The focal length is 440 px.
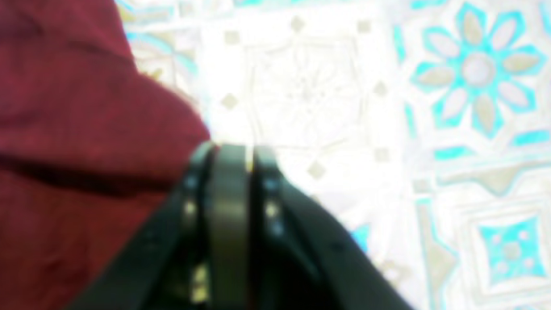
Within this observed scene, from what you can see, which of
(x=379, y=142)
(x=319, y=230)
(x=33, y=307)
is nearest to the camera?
(x=319, y=230)

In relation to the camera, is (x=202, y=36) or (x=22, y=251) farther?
(x=202, y=36)

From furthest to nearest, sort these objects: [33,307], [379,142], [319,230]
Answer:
[379,142] > [33,307] > [319,230]

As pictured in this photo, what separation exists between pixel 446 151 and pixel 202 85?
119mm

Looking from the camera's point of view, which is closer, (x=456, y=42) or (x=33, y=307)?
(x=33, y=307)

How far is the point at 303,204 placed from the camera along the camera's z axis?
93 millimetres

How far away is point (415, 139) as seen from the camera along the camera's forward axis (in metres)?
0.217

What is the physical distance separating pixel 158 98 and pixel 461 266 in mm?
153

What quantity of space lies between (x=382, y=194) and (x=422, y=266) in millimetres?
37

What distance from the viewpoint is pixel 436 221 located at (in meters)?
0.208

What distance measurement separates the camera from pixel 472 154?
0.218 metres

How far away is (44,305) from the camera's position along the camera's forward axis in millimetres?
162

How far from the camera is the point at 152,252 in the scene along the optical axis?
0.079 m

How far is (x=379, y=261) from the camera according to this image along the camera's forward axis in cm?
20.0

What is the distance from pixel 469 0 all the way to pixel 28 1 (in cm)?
20.9

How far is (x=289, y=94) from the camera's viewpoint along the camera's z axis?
215 millimetres

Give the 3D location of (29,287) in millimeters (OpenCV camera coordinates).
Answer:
(-98, 52, 163)

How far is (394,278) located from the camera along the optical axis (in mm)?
199

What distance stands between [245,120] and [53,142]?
84mm

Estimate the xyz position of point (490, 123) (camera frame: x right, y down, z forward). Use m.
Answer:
(0.102, -0.014, 0.223)

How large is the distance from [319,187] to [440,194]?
0.057m

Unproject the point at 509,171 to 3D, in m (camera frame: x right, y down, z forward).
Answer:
(0.110, 0.009, 0.218)

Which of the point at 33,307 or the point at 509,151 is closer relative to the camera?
the point at 33,307
